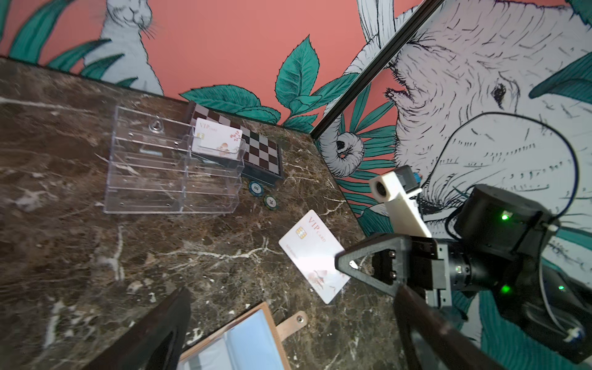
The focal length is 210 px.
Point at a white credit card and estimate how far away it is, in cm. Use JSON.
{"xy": [309, 243], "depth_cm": 23.8}
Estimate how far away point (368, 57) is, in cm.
71.2
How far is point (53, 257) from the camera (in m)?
0.241
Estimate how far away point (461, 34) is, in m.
0.576
